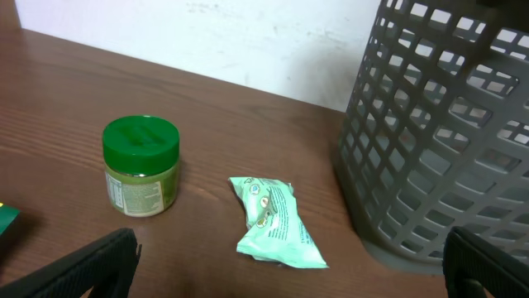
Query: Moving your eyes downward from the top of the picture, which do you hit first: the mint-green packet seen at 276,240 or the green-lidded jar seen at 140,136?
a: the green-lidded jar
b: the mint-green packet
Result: a
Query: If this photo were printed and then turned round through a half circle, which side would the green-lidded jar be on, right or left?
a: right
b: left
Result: a
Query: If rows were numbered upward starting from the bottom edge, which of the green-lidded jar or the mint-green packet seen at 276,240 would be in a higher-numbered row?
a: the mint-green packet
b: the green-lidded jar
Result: b
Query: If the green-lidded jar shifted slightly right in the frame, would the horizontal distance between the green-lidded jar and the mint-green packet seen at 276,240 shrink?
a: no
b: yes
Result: b
